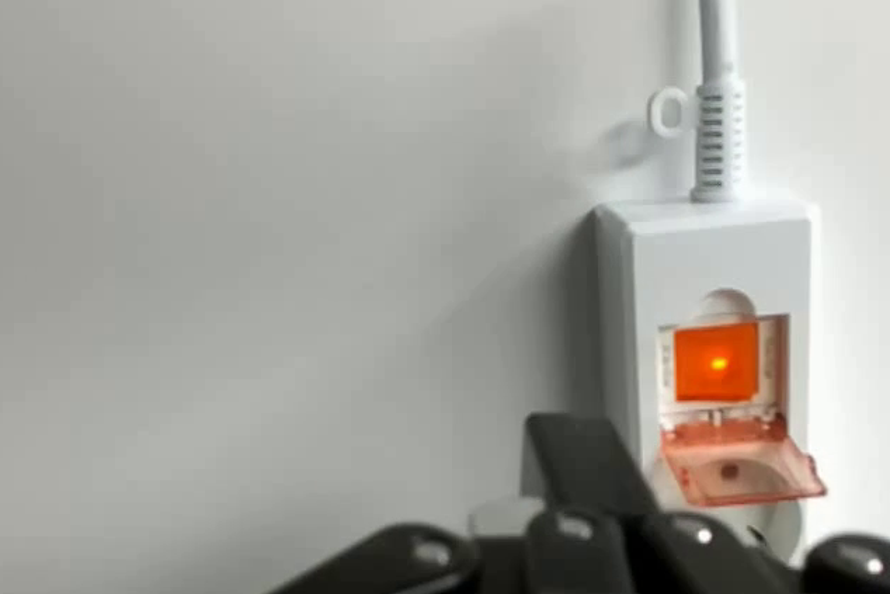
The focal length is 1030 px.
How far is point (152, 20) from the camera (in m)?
0.283
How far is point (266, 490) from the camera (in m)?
0.328
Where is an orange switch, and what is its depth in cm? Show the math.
Pixel: (712, 348)
Edges: (674, 361), (758, 361)
Span in the image = 758 - 674 = 84 px
Real span: about 2.3 cm
Distance = focal length * real span / span in the image = 1030 * 2.3 / 84 = 28.2 cm
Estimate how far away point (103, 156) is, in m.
0.295
